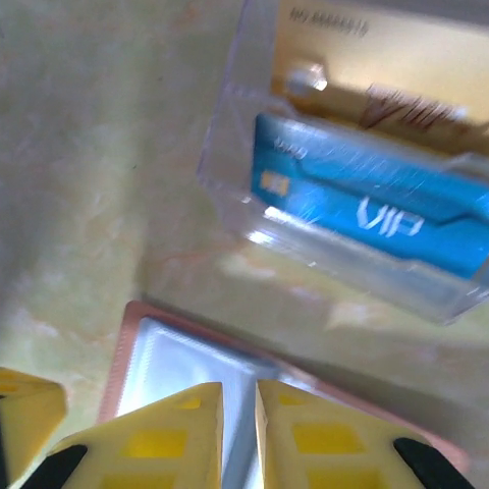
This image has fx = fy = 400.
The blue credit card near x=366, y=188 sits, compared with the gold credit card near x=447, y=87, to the left in the photo.
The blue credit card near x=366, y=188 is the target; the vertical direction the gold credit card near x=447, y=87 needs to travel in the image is down.
